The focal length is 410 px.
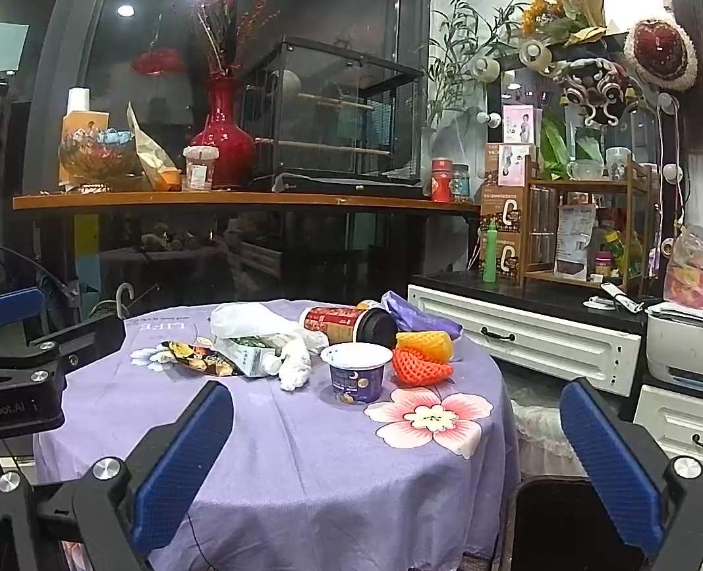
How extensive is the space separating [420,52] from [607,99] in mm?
1015

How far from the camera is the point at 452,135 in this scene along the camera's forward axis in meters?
1.64

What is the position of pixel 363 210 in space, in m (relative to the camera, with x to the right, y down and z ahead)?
(0.038, -0.248, 1.323)

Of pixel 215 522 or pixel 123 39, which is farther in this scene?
pixel 123 39

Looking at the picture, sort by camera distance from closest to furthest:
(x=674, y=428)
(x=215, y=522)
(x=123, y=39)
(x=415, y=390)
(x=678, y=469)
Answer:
(x=678, y=469) → (x=215, y=522) → (x=415, y=390) → (x=674, y=428) → (x=123, y=39)

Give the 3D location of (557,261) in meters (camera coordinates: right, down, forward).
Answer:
(0.621, -0.070, 1.115)

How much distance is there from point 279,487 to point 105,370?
0.39 meters

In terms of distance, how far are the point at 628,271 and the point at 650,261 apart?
0.16 meters

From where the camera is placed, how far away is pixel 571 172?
3.442 feet

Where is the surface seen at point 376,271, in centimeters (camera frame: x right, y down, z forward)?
(12.7, -7.1, 206.1)

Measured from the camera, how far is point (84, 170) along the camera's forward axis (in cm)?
86.3

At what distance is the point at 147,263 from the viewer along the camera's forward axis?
1.79 meters

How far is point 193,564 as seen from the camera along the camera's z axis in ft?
0.94

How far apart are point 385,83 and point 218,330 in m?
1.37

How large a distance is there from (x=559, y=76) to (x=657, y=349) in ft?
2.81

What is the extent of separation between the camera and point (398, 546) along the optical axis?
0.33m

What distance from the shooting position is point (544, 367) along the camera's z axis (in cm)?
93.0

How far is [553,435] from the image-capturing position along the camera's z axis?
86.7cm

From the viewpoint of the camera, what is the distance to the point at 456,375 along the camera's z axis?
0.59 m

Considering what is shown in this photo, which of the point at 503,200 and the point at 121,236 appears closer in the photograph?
the point at 503,200

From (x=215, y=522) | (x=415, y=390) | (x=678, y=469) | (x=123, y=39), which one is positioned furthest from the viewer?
(x=123, y=39)

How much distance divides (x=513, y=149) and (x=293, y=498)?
4.223 ft

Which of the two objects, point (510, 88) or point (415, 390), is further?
point (510, 88)
